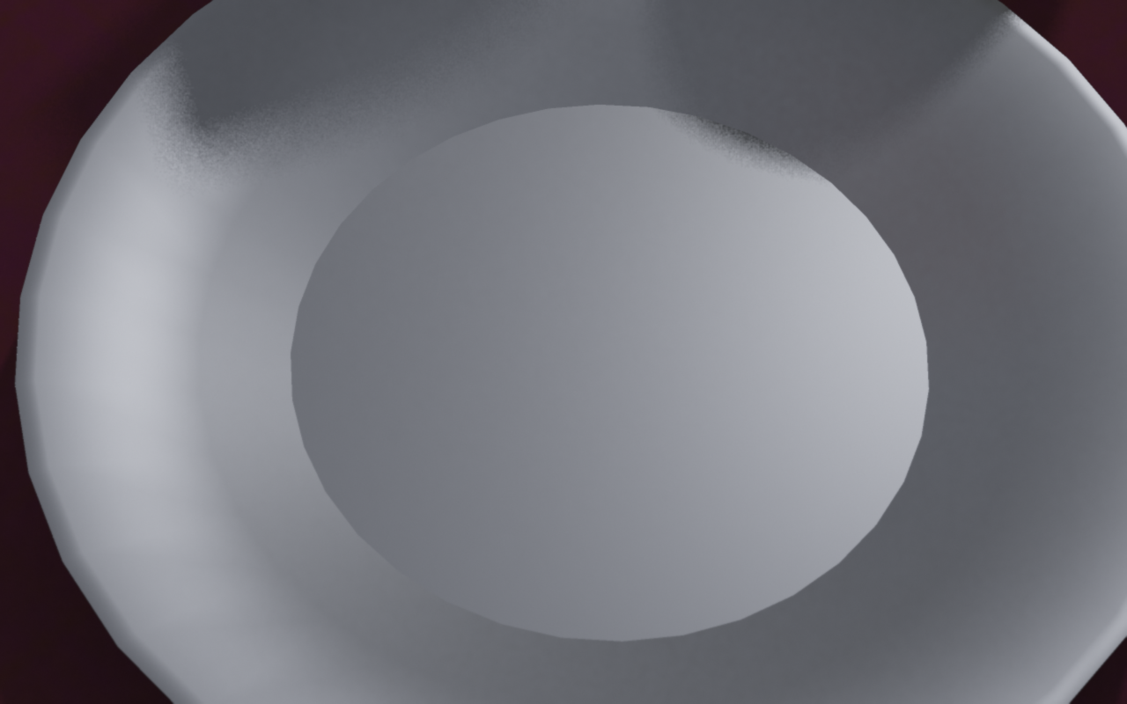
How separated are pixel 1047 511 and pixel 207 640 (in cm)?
12.5

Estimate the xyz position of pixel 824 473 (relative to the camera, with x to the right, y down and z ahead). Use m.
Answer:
(0.041, 0.019, 0.287)

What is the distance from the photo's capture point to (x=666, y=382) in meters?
0.296

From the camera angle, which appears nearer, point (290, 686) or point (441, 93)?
point (290, 686)

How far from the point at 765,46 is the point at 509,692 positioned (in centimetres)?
13.1

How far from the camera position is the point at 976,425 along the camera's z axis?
28.8 centimetres

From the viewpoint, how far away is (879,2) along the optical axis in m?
0.324

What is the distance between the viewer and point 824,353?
300 millimetres

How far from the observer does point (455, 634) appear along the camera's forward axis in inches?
10.61

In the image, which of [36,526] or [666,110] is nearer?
[36,526]

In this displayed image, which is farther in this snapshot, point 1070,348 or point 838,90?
point 838,90

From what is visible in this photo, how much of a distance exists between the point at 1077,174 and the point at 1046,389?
4.0 cm

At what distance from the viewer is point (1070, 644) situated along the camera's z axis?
25.4cm

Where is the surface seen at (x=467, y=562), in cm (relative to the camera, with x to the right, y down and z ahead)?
(-1.5, 3.2, 27.8)

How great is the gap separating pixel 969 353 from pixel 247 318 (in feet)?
0.387

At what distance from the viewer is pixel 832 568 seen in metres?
0.278

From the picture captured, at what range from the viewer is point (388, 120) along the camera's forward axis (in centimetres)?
32.2

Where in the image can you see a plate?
(591, 355)
